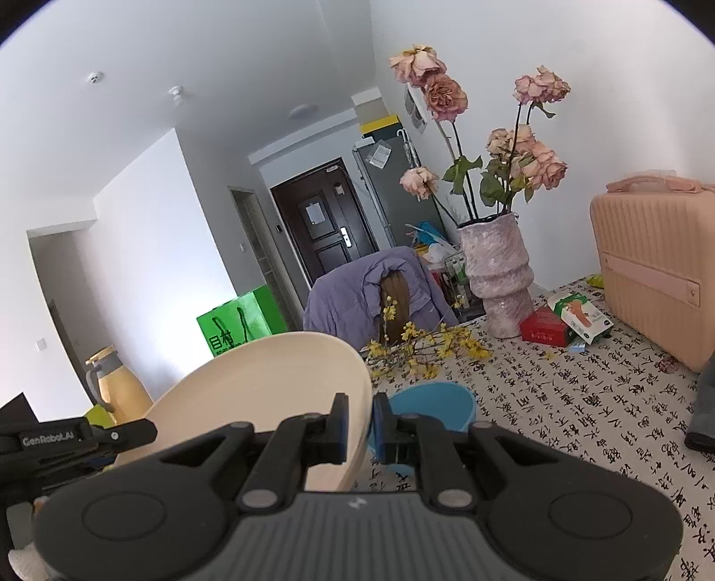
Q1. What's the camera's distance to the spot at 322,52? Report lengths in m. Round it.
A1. 2.3 m, roughly.

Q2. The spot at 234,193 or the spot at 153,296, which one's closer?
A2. The spot at 153,296, it seems.

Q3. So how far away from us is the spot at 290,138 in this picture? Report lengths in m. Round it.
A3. Maybe 4.3 m.

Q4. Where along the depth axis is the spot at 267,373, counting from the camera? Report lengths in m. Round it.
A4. Estimated at 0.2 m.

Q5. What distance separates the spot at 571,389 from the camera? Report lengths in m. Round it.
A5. Around 0.4 m.

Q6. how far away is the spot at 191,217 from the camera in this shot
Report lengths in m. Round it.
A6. Roughly 2.8 m.

